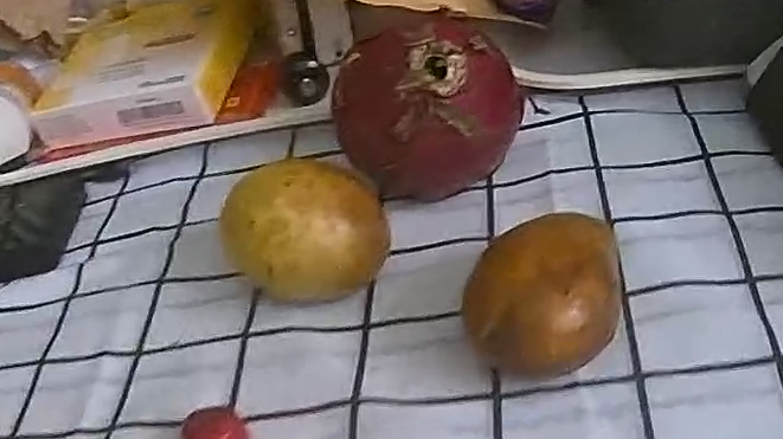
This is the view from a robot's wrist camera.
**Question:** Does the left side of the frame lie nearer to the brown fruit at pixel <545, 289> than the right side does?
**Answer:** no

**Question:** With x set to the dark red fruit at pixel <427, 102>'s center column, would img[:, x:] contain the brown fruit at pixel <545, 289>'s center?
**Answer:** yes

